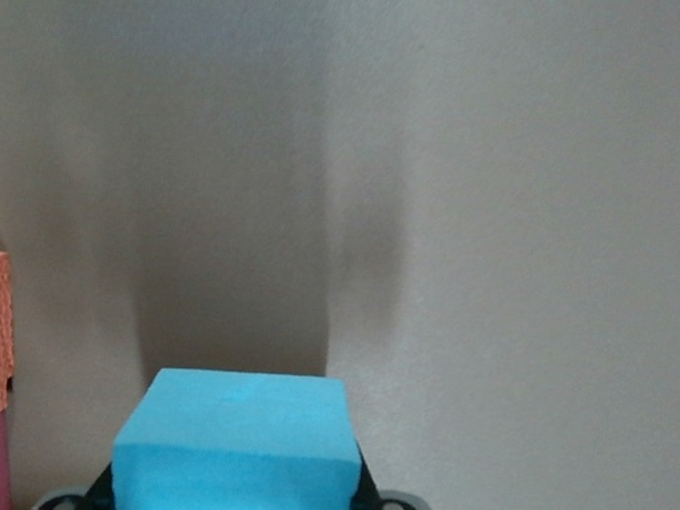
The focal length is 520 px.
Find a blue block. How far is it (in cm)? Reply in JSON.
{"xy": [237, 465], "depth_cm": 11.9}
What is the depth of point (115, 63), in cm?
17.8
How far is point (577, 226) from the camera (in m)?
0.183
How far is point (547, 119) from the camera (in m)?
0.177
